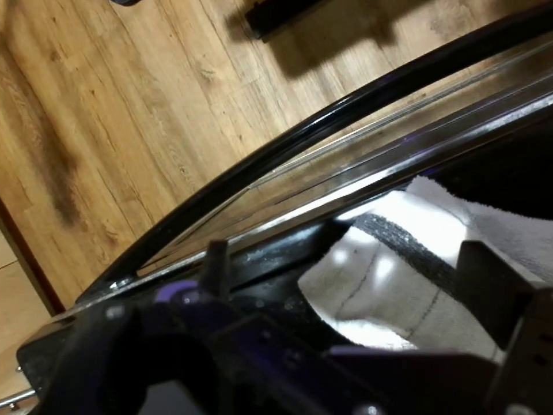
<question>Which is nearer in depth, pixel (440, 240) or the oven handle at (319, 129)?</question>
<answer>pixel (440, 240)</answer>
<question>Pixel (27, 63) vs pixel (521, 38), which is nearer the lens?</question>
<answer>pixel (521, 38)</answer>
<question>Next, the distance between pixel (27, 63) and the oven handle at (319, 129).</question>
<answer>129.5 cm</answer>
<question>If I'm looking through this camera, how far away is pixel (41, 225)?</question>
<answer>137.6 cm</answer>
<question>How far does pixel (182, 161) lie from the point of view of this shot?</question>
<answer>127.5 cm</answer>
